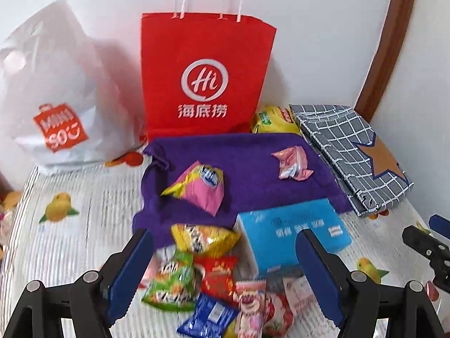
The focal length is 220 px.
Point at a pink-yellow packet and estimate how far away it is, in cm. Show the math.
Location: (201, 187)
Endpoints: (189, 203), (204, 164)
Size in pixels = sqrt((204 - 189)**2 + (203 - 164)**2) = 42 px
Actual size ~ 6.1 cm
Depth = focal length * actual size / size in pixels = 220 * 6.1 / 42 = 32.0 cm
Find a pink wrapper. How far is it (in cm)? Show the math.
Location: (291, 162)
Endpoints: (288, 147), (297, 181)
Size in pixels = sqrt((297 - 288)**2 + (181 - 147)**2) = 35 px
Actual size ~ 6.8 cm
Depth = focal length * actual size / size in pixels = 220 * 6.8 / 35 = 42.7 cm
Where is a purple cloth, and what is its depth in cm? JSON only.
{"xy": [249, 171], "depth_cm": 43.2}
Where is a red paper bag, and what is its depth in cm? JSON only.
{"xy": [205, 77], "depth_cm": 36.8}
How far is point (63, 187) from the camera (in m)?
0.34
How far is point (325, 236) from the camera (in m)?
0.27
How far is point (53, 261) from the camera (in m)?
0.24
